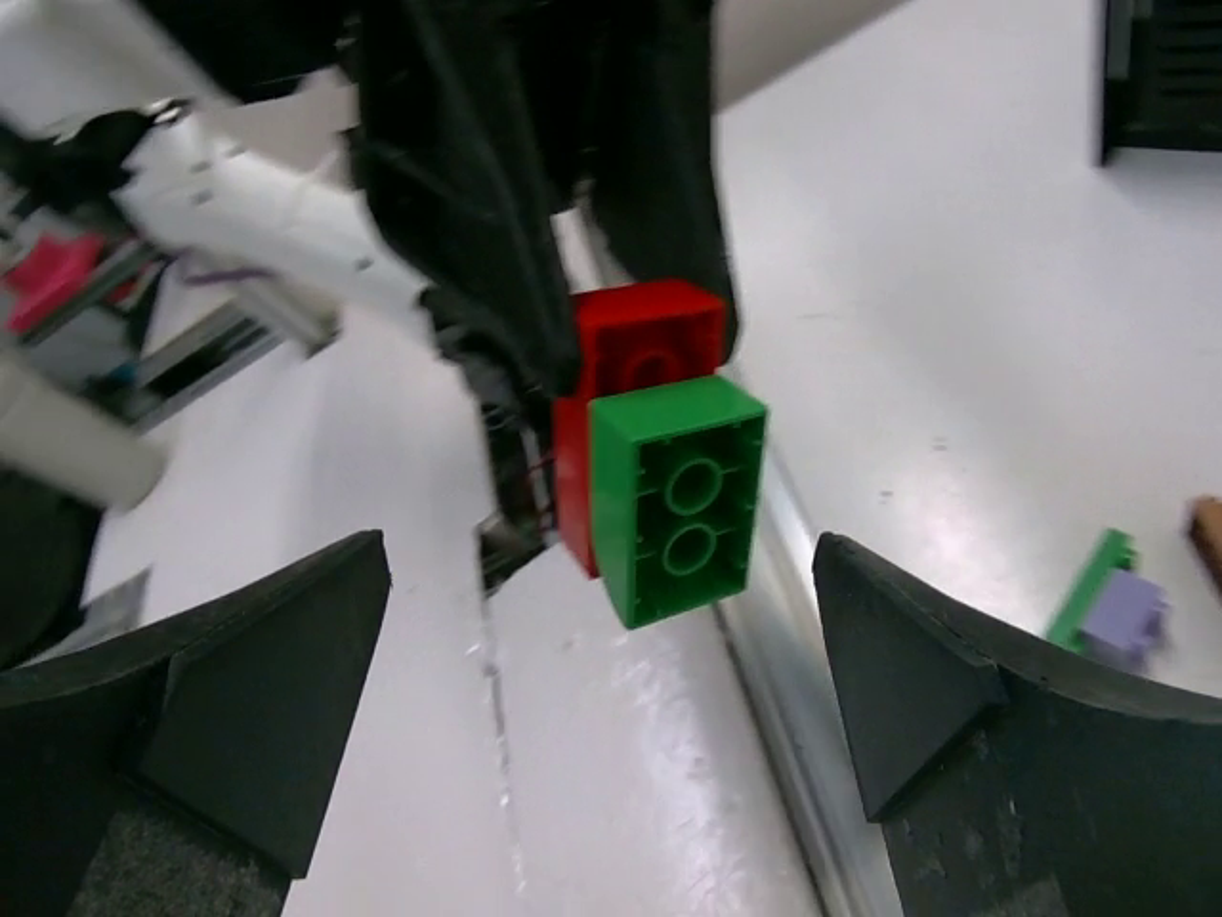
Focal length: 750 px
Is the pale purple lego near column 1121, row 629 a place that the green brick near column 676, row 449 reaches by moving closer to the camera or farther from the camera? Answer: Farther.
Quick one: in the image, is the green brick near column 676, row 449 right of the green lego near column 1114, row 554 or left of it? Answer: Left.
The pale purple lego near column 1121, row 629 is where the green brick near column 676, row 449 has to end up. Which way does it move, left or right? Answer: Right.
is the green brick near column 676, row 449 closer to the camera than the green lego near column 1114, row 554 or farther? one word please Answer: Closer.
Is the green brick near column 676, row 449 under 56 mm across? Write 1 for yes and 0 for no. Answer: 1
